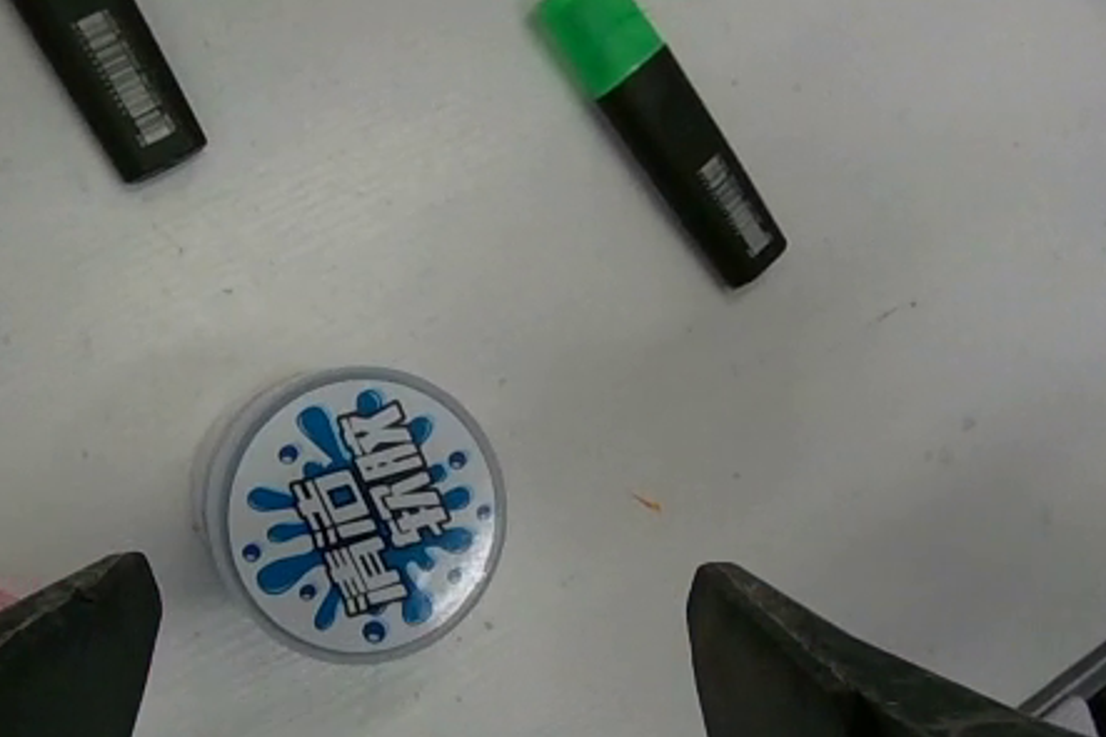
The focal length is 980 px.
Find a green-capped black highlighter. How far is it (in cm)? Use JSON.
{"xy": [597, 26], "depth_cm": 27.7}
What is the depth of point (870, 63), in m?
0.32
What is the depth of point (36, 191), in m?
0.25
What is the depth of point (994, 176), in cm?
34.3
